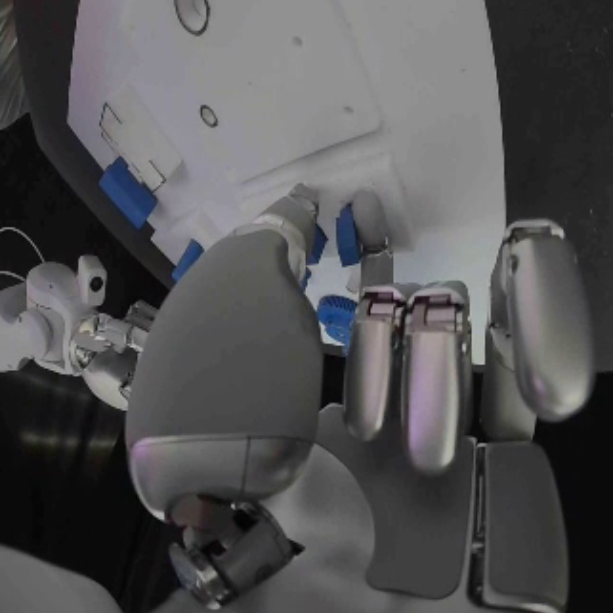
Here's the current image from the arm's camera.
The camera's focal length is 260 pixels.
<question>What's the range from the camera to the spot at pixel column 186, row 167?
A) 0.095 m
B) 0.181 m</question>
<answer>B)</answer>
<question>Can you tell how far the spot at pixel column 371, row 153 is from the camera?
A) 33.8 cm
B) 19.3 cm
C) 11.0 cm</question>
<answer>C)</answer>
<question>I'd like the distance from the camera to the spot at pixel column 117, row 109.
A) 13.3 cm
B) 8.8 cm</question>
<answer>A)</answer>
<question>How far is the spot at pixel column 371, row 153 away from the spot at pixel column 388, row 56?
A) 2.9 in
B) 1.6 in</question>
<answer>B)</answer>
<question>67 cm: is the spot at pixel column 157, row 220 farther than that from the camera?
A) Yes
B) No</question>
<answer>B)</answer>
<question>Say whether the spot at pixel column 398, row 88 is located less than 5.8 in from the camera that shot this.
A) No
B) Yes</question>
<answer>B)</answer>
